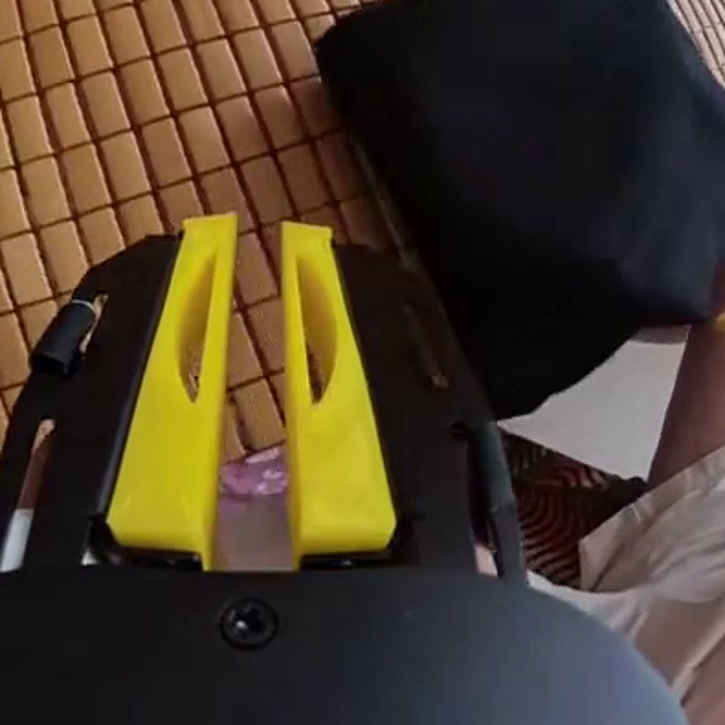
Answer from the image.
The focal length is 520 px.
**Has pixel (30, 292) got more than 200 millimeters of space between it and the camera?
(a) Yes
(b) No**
(a)

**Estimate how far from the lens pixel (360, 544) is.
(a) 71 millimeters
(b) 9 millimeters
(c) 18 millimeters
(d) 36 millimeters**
(a)

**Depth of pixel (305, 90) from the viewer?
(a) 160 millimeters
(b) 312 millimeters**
(b)

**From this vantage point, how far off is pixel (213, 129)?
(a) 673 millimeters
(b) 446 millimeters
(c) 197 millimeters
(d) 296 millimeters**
(d)

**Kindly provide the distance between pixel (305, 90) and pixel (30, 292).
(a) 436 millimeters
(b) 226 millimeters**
(b)

